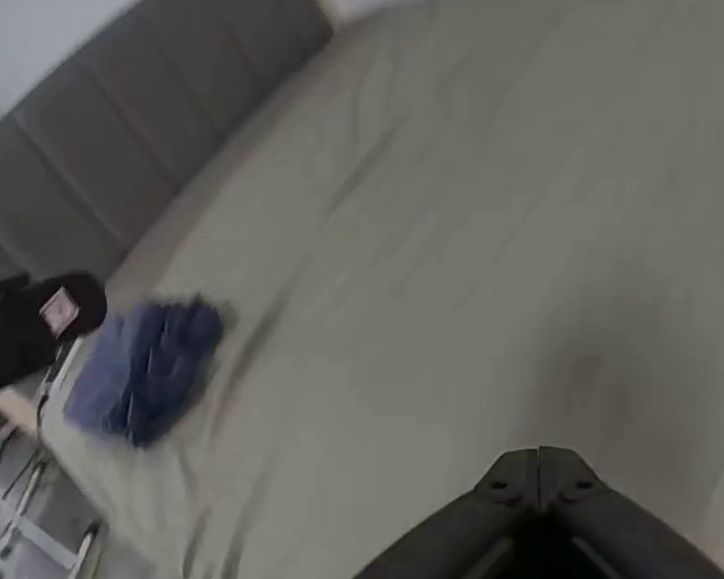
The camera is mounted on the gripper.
Estimate depth: point [623, 374].
Its depth is about 298 millimeters.
Compute the depth of point [595, 18] in camera coordinates.
614 millimeters or so.
Does point [170, 51] fall at a range of less than 600 millimeters from the camera?
nope
Guess how far point [238, 334] is from the lens.
Roughly 573 millimeters.
Which one's further back, point [123, 20] or point [309, 39]?
Point [309, 39] sits farther back.
Between point [238, 334] and point [123, 20], how far is it?
approx 722 millimeters
what is distance of point [178, 327] to the camera
Maybe 559 millimeters.
How distant is point [178, 327] from point [595, 18]?
Looks like 669 millimeters.
